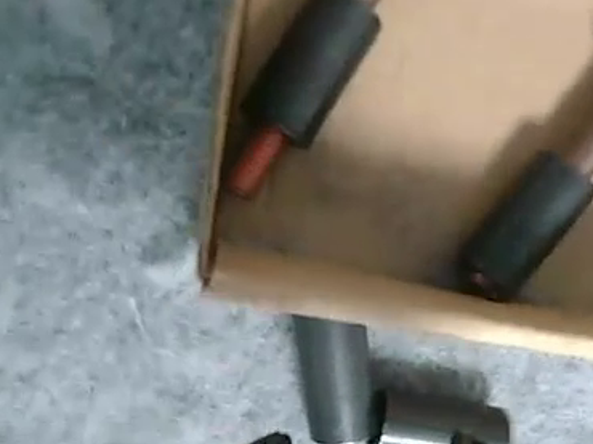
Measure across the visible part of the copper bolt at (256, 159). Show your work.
True size ~ 1.8 cm
Edge pixels: (236, 196), (275, 128)
Apparent size = sqrt((275 - 236)**2 + (196 - 128)**2) = 78 px
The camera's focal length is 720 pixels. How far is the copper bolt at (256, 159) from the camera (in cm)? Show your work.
Depth = focal length * true size / apparent size = 720 * 1.8 / 78 = 16.6 cm
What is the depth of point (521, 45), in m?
0.19
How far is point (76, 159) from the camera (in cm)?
17.4
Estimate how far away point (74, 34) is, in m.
0.17
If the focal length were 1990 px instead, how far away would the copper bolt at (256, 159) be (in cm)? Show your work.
Depth = focal length * true size / apparent size = 1990 * 1.8 / 78 = 45.9 cm
